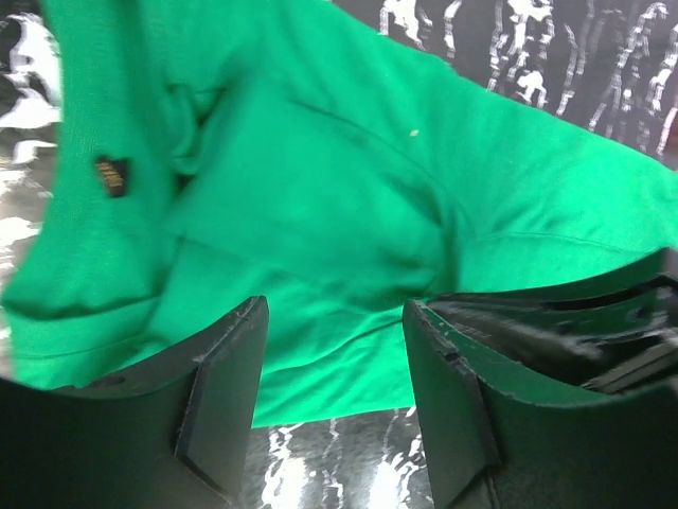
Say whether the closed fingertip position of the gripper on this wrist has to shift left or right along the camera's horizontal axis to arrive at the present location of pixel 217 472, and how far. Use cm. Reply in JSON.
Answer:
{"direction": "left", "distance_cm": 2.6}

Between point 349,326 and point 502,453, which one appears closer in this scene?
point 502,453

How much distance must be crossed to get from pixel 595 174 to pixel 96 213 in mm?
393

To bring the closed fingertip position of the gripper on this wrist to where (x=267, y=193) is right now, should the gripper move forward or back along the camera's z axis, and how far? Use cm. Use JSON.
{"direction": "forward", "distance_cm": 6.2}

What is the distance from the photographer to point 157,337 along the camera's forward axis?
0.201 metres

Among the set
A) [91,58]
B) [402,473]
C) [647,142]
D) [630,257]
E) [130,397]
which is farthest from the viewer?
[630,257]

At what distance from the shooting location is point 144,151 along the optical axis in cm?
18.3

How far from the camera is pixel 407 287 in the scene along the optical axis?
27.2 centimetres

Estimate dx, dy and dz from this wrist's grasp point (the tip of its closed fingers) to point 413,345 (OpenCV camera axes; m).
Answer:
(0.026, 0.009, -0.014)

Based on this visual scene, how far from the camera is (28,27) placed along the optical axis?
15.8 cm

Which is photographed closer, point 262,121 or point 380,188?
point 262,121

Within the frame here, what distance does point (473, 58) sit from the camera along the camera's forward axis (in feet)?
0.892

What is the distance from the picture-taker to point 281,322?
0.233m

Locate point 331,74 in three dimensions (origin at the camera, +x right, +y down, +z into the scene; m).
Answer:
(-0.005, -0.097, 0.218)

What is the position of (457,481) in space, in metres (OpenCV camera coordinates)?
(0.024, 0.046, 0.084)

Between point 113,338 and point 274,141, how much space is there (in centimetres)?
12.1

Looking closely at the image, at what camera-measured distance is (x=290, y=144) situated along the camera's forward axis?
212 millimetres

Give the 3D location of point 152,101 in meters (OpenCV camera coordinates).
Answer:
(-0.082, -0.068, 0.178)

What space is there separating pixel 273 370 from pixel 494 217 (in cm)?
19.8

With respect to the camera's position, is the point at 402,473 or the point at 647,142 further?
the point at 647,142

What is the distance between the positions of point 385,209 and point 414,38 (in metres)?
0.103

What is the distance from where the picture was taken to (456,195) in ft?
0.941

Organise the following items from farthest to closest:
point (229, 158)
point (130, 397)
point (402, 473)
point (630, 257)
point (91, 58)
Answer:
1. point (630, 257)
2. point (402, 473)
3. point (229, 158)
4. point (91, 58)
5. point (130, 397)

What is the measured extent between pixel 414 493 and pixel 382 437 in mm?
79

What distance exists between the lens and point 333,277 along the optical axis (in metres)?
0.246

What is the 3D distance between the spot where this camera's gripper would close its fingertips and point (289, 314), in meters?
0.092

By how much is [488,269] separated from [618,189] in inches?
7.41
